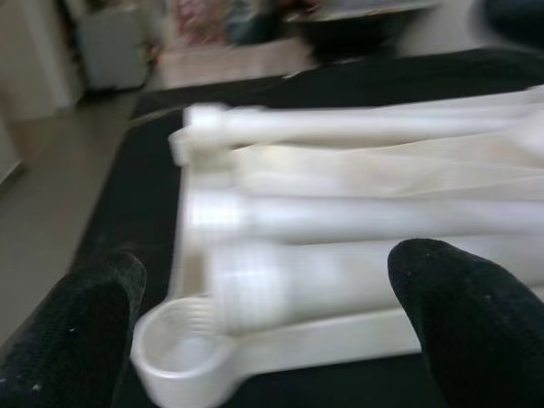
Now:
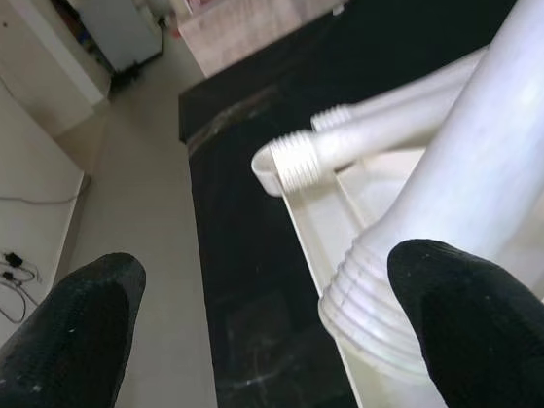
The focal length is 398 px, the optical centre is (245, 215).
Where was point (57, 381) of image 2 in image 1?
on the gripper
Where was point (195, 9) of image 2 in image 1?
[181, 46]
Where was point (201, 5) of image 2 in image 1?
[187, 46]
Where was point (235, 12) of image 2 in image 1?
[213, 61]
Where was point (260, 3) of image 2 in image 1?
[237, 63]
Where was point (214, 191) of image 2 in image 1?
[136, 151]
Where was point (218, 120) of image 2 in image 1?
[163, 113]
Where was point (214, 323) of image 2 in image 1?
[93, 227]
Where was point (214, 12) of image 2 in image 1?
[196, 54]
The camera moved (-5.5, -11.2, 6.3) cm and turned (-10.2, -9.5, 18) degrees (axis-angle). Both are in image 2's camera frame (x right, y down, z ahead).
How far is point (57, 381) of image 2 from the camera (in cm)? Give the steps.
In image 1: it moves with the camera, so can't triangulate
Depth ≈ 6.1 cm
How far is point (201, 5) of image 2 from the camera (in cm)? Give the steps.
In image 1: (187, 46)
Lens distortion: small
Without the rotation = (187, 46) rotated by (10.2, 9.5, -18) degrees = (186, -21)
Shift in y = -21 - 5 = -26 px
Pixels from centre = -21 - 215 = -236 px
Depth = (focal length * move down - pixels from centre * move ahead) / shift = (398 * (-11.2) - (-236) * 6.3) / (-26) = (-4457.6 - (-1486.8)) / (-26) = -2970.8 / (-26) = 114.3 cm
